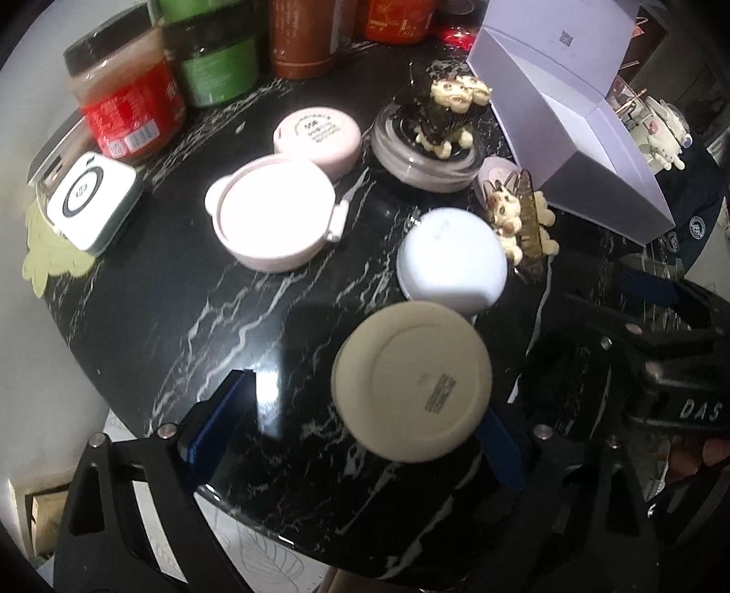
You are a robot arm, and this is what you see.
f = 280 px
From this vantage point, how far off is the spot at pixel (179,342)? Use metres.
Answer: About 0.125 meters.
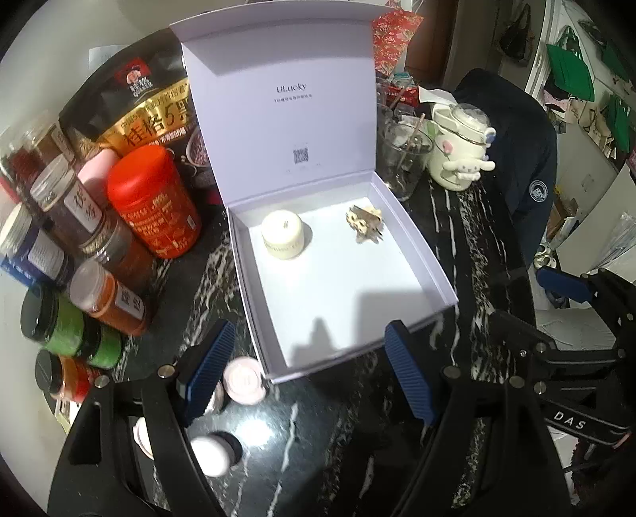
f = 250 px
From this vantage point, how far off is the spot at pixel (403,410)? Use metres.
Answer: About 0.231 meters.
